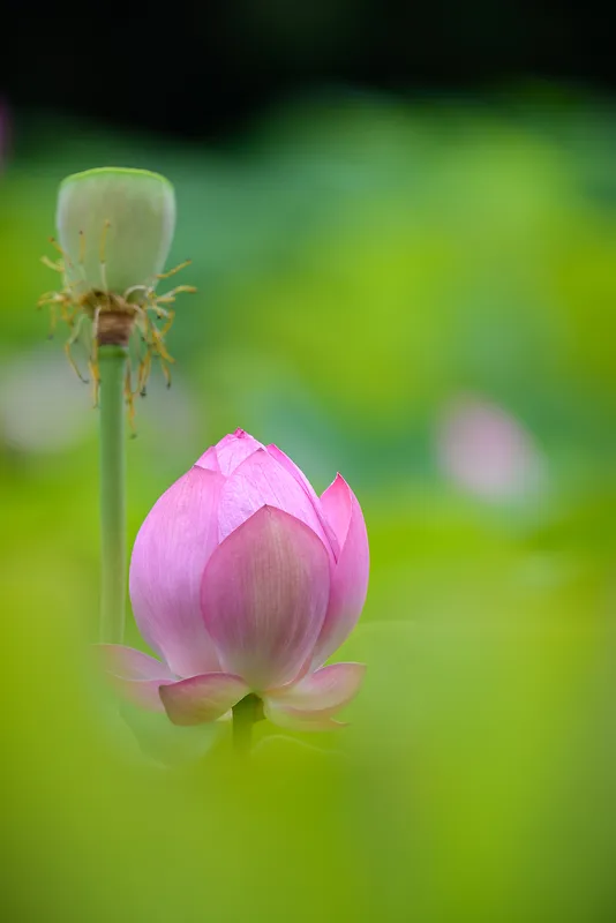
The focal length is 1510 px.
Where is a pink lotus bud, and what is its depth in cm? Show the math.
Pixel: (246, 591)
Endpoints: (213, 720), (276, 448)
Apparent span = sqrt((276 - 213)**2 + (720 - 448)**2) = 279 px
True span ~ 9.7 cm
Distance = focal length * true span / apparent span = 1510 * 9.7 / 279 = 52.5 cm
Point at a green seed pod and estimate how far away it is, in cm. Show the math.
Pixel: (117, 269)
Endpoints: (110, 167), (130, 419)
Apparent span = sqrt((130 - 110)**2 + (419 - 167)**2) = 253 px
True span ~ 9.3 cm
Distance = focal length * true span / apparent span = 1510 * 9.3 / 253 = 55.5 cm
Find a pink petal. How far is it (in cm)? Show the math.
Pixel: (177, 572)
Endpoints: (172, 669), (190, 468)
Apparent span = sqrt((190 - 172)**2 + (669 - 468)**2) = 202 px
True span ~ 7.0 cm
Distance = focal length * true span / apparent span = 1510 * 7.0 / 202 = 52.3 cm
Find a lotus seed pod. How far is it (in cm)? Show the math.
Pixel: (115, 230)
Endpoints: (106, 291), (124, 169)
Apparent span = sqrt((124 - 106)**2 + (291 - 169)**2) = 123 px
True span ~ 4.5 cm
Distance = focal length * true span / apparent span = 1510 * 4.5 / 123 = 55.2 cm
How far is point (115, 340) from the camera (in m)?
0.553
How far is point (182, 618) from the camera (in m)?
0.520
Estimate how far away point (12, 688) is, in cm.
46.5
